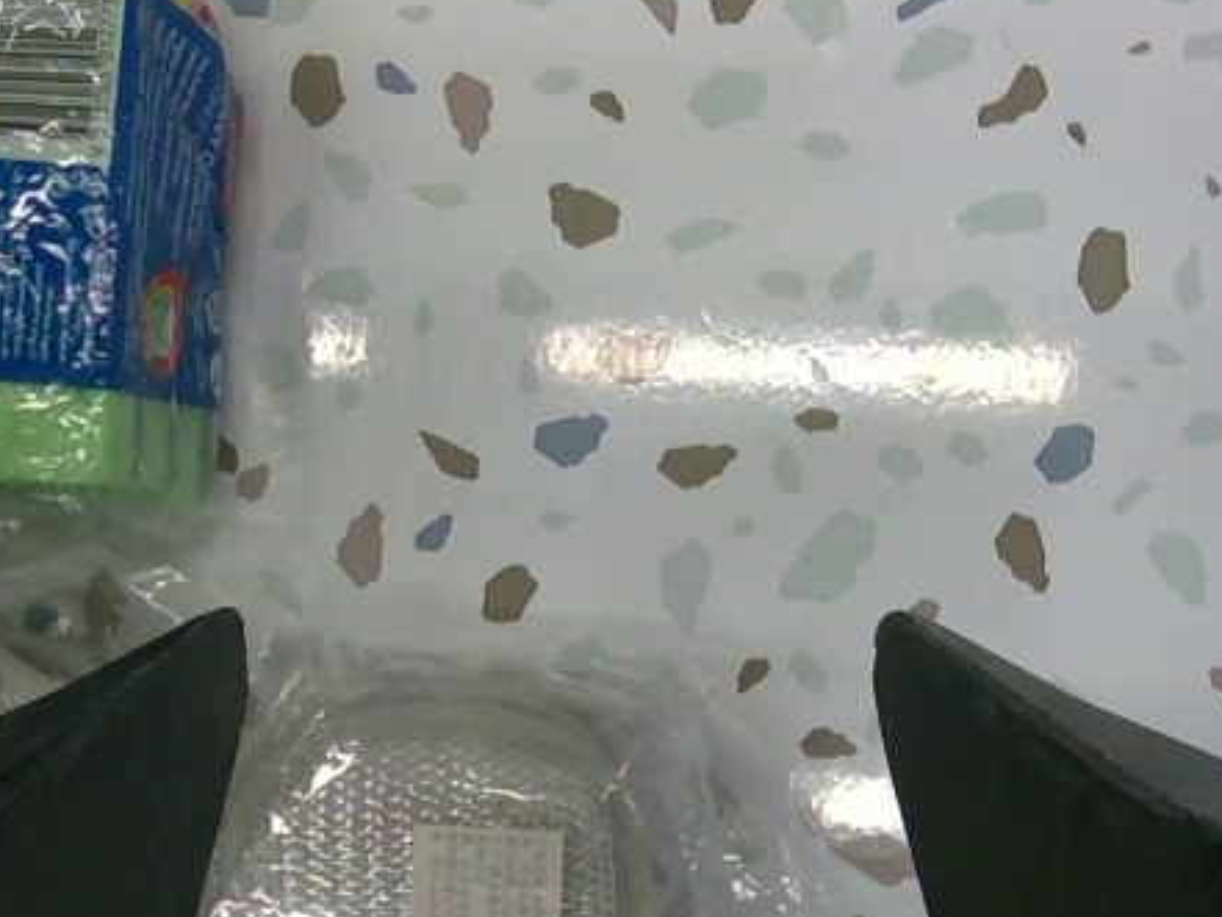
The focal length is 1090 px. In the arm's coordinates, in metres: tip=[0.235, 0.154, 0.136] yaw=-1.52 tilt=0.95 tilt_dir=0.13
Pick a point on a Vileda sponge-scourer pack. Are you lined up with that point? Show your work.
Vileda sponge-scourer pack: at (20, 103)
Where the gripper would land if it went straight down: (622, 617)
Error right in the image ≈ -0.117 m
Error up in the image ≈ 0.106 m
Image right, in the arm's axes = (cos(yaw), sin(yaw)) = (cos(-1.52), sin(-1.52)) = (0.051, -0.999)
Image up, in the arm's axes = (-sin(yaw), cos(yaw)) = (0.999, 0.051)
Move = error right × image right + error up × image up = -0.117 × (0.051, -0.999) + 0.106 × (0.999, 0.051) = (0.100, 0.122) m
Target = tip + move = (0.235, 0.154) + (0.100, 0.122) = (0.335, 0.276) m
Distance to move = √(0.100² + 0.122²) = 0.158 m
Lined up (within 0.02 m)? 0.158 ≥ 0.02, so no
